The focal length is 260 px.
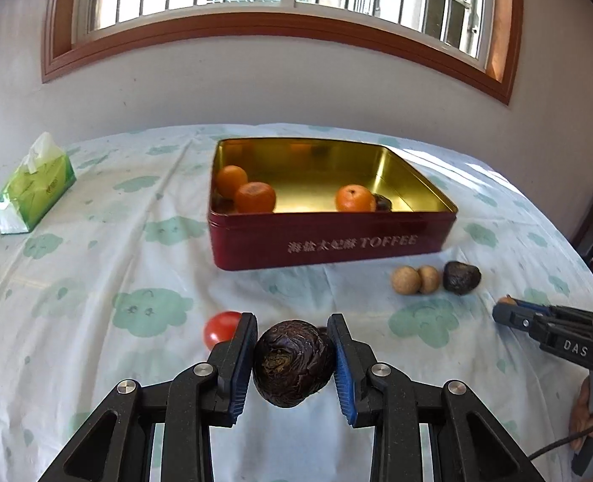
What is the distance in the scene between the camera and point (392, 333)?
0.171 metres

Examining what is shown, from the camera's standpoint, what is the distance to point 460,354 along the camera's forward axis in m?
0.157

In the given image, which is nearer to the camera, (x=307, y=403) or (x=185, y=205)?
(x=307, y=403)

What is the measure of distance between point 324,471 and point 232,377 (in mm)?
88

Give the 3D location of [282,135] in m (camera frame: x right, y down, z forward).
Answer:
(-0.025, -0.202, 0.472)

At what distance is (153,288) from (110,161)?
13.06 inches

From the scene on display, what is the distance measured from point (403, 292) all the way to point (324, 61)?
0.611 meters

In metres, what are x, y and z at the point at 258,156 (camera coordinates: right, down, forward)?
(-0.049, -0.111, 0.325)

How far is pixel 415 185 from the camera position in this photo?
294 mm

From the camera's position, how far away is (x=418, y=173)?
28.4 cm

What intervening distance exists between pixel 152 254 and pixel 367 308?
185 mm

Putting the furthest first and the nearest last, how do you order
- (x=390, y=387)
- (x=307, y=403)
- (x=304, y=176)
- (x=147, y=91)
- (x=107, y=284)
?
(x=147, y=91)
(x=304, y=176)
(x=107, y=284)
(x=307, y=403)
(x=390, y=387)

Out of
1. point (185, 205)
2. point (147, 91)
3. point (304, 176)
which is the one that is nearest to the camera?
point (185, 205)

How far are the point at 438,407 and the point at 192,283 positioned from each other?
178 mm

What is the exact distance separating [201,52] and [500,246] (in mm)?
737

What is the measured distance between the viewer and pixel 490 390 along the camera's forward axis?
13.0 centimetres

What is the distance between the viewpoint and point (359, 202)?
0.248 meters

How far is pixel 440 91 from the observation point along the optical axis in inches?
23.43

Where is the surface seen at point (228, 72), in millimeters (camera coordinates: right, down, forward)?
(-168, -426, 542)

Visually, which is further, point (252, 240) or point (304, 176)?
point (304, 176)

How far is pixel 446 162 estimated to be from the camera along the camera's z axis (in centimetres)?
51.0

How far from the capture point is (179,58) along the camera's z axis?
49.2 cm
